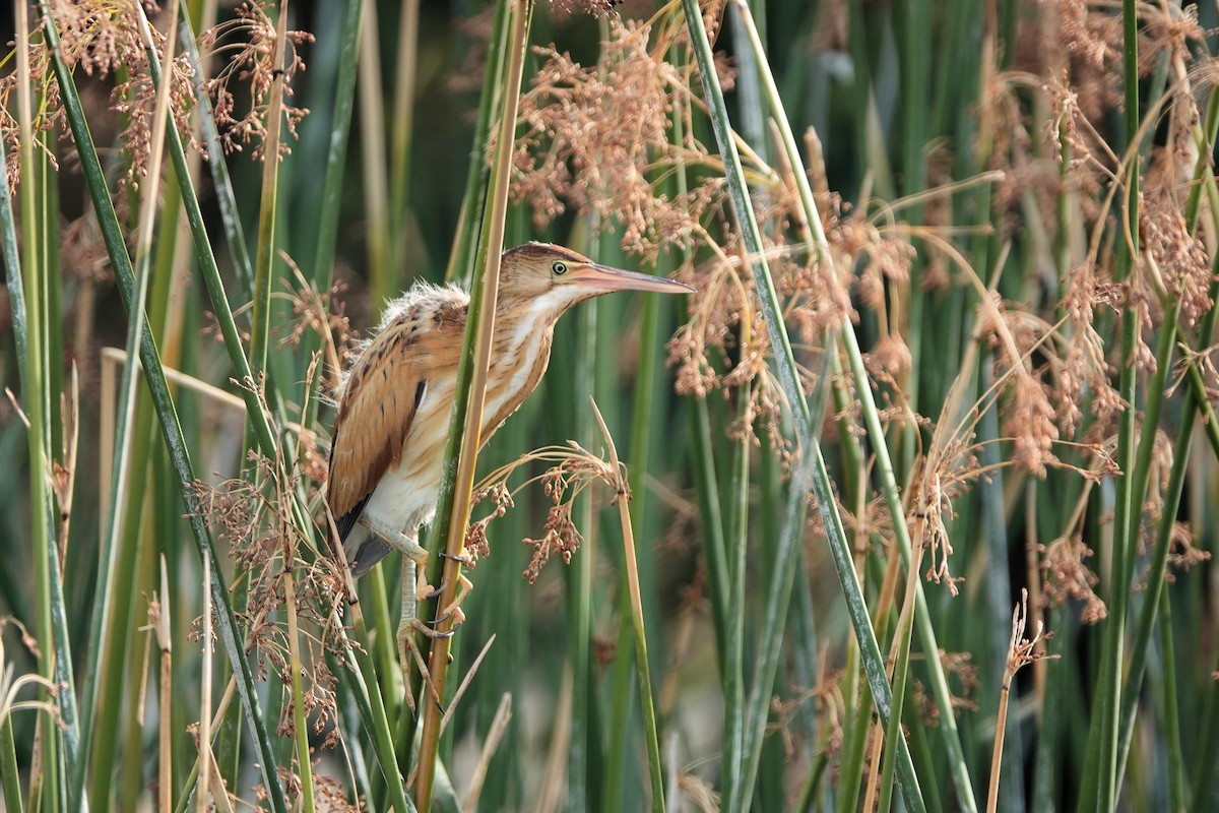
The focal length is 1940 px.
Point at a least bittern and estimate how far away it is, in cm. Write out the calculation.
Location: (422, 403)
Opposite edges: (345, 550), (554, 246)
Apparent size = sqrt((554 - 345)**2 + (550 - 246)**2) = 369 px
Physical size ~ 15.3 cm
Distance from the camera = focal length * physical size / apparent size = 1940 * 15.3 / 369 = 80.4 cm
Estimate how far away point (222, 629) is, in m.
0.620
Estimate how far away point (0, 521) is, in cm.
105.1
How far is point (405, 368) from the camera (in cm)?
80.2
